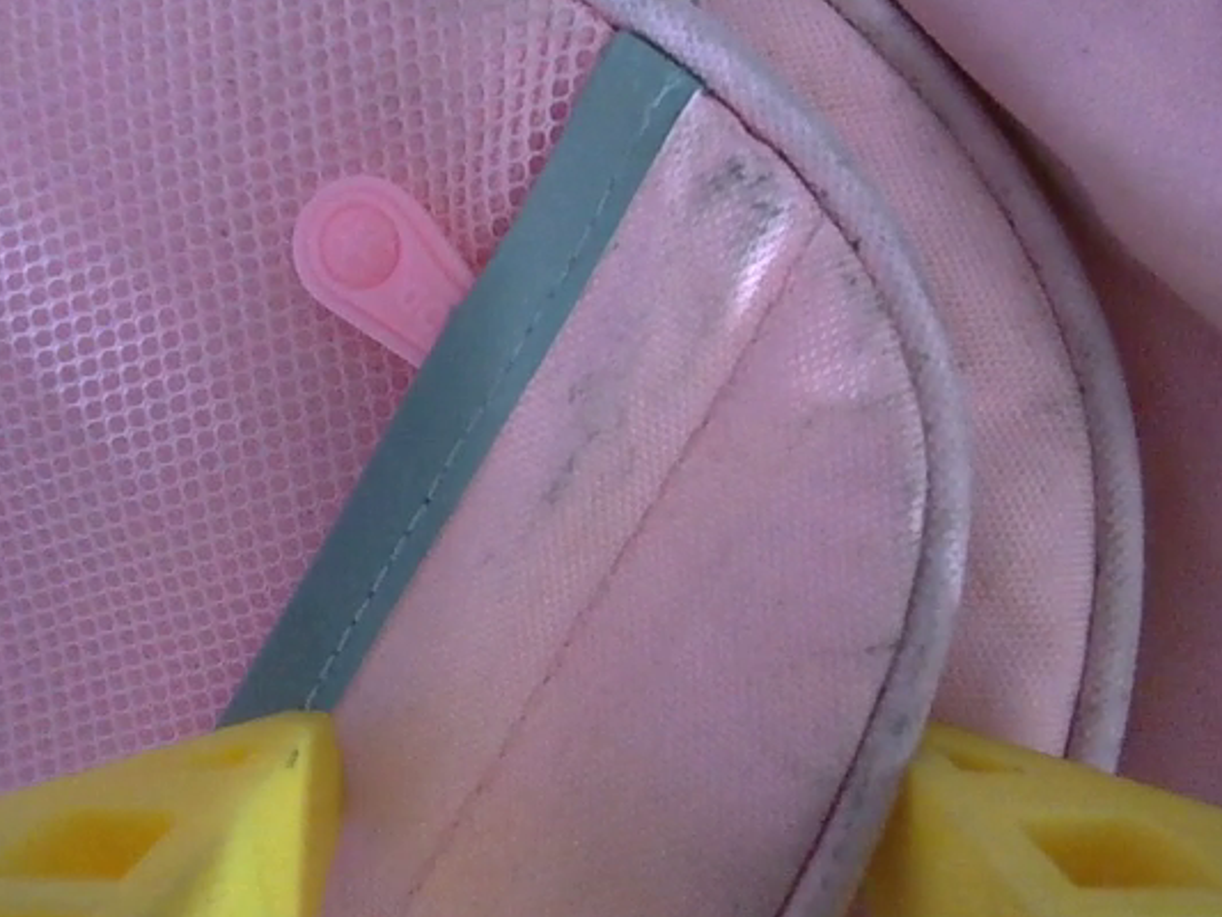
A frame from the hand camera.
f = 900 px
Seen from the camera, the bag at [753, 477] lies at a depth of 8.3 centimetres.
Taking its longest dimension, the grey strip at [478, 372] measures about 7.2 centimetres.
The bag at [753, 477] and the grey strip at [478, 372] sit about 2.7 centimetres from each other.
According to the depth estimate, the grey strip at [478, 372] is 8.2 centimetres from the camera.
